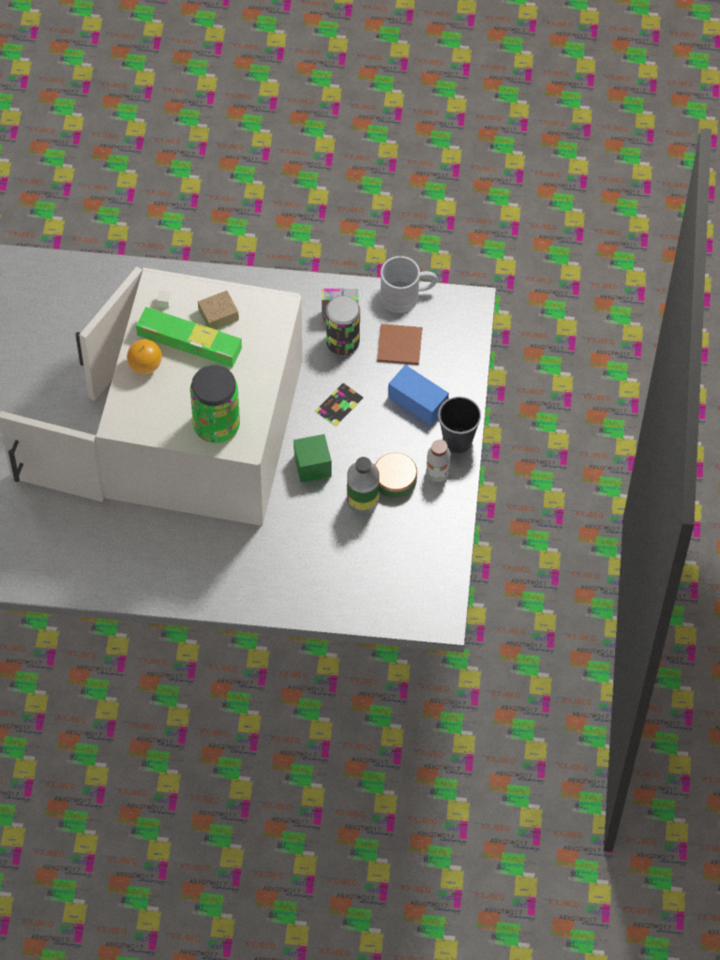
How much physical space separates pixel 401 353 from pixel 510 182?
1443 millimetres

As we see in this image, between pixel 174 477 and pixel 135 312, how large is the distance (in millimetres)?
323

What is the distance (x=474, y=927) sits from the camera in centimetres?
563.8

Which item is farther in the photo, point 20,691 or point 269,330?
point 20,691

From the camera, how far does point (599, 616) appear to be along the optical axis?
19.678 ft

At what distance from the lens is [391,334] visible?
527.0cm

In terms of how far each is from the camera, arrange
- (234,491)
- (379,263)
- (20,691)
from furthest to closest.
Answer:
(379,263), (20,691), (234,491)

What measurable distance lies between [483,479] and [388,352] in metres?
0.978

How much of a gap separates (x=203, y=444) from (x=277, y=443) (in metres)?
0.222

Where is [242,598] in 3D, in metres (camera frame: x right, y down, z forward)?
(-0.219, 0.221, 4.992)

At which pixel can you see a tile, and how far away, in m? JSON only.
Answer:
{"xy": [399, 344], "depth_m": 5.258}

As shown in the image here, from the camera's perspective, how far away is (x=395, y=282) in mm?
5334

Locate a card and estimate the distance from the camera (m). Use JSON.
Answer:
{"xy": [338, 404], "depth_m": 5.199}

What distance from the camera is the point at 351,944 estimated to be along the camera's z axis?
5617mm

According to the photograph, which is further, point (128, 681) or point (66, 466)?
point (128, 681)

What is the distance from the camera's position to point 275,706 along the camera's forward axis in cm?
588.2

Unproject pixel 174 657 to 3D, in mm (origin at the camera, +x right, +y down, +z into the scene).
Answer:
(-410, 393, 5938)

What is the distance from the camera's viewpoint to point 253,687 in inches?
232.44

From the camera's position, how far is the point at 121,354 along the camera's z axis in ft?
16.332
